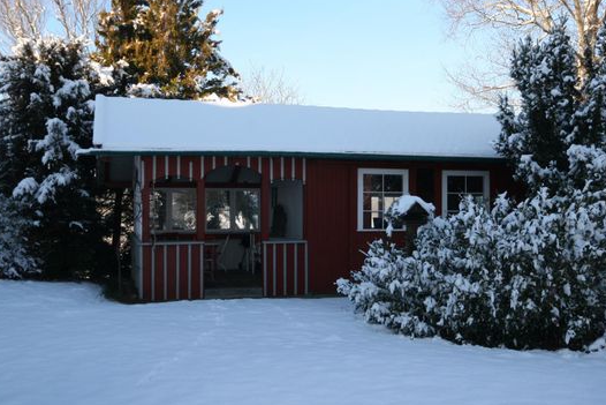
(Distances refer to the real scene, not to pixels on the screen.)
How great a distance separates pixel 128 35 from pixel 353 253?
582 inches

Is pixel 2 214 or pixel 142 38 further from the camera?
pixel 142 38

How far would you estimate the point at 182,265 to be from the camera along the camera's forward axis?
35.7ft

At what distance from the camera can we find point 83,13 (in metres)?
24.7

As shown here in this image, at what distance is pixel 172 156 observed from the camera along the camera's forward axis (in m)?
10.7

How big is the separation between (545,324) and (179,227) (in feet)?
28.4

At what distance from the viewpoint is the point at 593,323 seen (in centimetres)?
755

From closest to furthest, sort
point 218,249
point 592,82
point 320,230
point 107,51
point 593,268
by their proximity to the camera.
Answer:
point 593,268
point 592,82
point 320,230
point 218,249
point 107,51

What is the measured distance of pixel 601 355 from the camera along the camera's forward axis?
279 inches

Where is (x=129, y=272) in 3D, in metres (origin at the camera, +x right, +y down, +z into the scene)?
(-4.19, 1.70, 15.08)

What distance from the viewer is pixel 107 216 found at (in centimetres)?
1495

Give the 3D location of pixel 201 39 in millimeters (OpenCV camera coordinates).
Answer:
(-3833, -6105, 23304)

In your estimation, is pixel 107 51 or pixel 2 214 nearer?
pixel 2 214

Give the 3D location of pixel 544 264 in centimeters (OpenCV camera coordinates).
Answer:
(282, 73, 734)

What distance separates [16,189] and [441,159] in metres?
8.52

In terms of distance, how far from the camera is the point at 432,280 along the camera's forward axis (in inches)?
315

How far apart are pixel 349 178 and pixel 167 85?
1272cm

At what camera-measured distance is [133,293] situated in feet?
38.7

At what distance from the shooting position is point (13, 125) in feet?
44.2

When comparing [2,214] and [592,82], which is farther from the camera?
[2,214]

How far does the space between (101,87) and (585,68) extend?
10568 mm

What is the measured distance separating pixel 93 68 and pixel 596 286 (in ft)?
38.4

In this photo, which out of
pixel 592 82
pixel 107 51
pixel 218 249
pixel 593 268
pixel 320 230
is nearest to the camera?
pixel 593 268
